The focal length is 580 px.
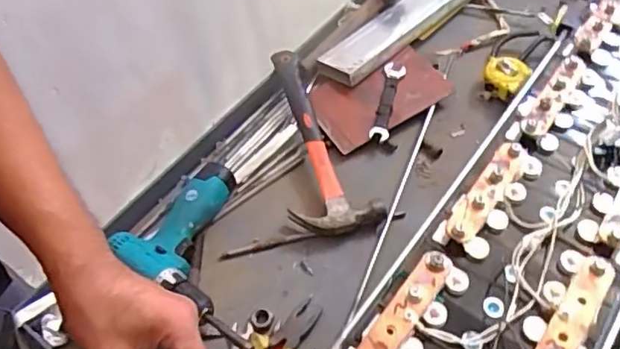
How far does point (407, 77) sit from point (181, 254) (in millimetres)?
447

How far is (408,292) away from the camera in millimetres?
403

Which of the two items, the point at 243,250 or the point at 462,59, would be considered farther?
the point at 462,59

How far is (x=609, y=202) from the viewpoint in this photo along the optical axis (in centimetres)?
44.2

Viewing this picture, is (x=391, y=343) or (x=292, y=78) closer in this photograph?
(x=391, y=343)

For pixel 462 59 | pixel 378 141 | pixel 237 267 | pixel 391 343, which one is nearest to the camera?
pixel 391 343

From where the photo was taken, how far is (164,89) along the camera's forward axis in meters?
1.350

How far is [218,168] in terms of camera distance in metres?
0.789

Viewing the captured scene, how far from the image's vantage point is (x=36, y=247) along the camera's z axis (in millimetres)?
420

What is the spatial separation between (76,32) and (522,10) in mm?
889

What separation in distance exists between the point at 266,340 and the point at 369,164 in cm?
29.7

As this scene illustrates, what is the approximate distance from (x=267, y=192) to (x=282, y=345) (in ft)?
0.741

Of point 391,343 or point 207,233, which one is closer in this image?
point 391,343

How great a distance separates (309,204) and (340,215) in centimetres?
7.3

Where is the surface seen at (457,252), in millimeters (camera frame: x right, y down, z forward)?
(111, 59, 436)

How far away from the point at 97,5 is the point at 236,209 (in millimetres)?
664

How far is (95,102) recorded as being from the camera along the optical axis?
1.280m

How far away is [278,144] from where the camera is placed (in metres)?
0.869

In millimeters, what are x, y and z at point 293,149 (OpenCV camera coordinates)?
(-25, -38, 871)

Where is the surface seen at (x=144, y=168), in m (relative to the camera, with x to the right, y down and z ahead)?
(-0.386, -0.013, 1.358)

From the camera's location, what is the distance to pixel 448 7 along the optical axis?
99.5 centimetres

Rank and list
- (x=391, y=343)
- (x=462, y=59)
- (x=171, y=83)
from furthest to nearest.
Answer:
(x=171, y=83), (x=462, y=59), (x=391, y=343)

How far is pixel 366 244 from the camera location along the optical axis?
76.8cm
